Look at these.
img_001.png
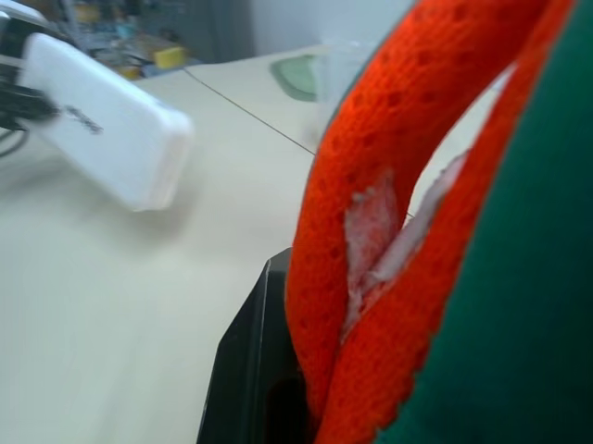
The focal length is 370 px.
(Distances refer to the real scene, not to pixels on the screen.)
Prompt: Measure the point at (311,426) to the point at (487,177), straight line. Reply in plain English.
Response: Going straight from the point at (311,426) to the point at (487,177) covers 0.050 m.

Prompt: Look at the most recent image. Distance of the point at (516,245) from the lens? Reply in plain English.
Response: From the lens, the point at (516,245) is about 0.054 m away.

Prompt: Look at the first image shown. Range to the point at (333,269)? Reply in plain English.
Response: As far as I can tell, the point at (333,269) is 0.060 m from the camera.

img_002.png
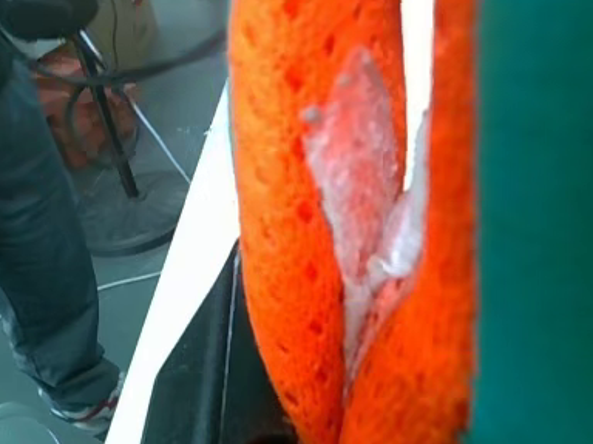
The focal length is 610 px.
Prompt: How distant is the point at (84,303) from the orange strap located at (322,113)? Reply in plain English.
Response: A string stretched from the orange strap located at (322,113) to the point at (84,303) would measure 0.899 m.

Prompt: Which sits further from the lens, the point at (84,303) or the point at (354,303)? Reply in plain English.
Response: Of the point at (354,303) and the point at (84,303), the one sitting further away is the point at (84,303).

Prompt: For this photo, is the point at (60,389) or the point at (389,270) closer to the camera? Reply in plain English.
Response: For the point at (60,389) versus the point at (389,270), closer to the camera is the point at (389,270).

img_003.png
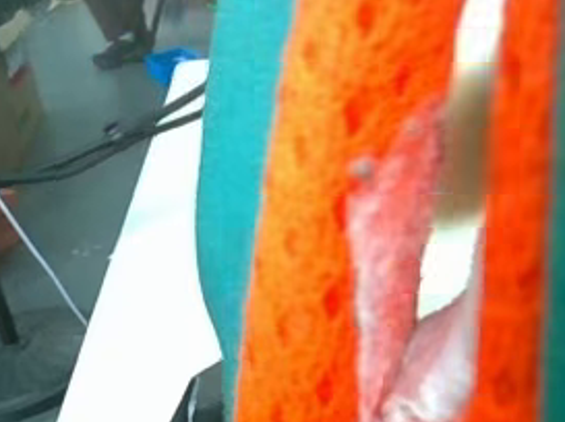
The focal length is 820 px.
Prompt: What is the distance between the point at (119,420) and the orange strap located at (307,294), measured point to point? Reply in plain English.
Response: As the crow flies, the point at (119,420) to the orange strap located at (307,294) is 0.287 m.

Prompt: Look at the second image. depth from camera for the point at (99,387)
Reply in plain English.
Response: The point at (99,387) has a depth from the camera of 0.959 m.

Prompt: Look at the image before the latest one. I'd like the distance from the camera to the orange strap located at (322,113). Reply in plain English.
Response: From where the picture was taken, the orange strap located at (322,113) is about 0.058 m away.

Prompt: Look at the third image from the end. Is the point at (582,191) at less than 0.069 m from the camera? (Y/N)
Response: Y

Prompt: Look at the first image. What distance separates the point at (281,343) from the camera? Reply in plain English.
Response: The distance from the camera to the point at (281,343) comes out to 0.062 m.

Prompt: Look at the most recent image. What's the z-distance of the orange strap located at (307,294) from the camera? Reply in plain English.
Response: From where the picture was taken, the orange strap located at (307,294) is about 0.057 m away.

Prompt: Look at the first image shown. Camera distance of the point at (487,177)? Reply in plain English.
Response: The scene depth at the point at (487,177) is 0.058 m.

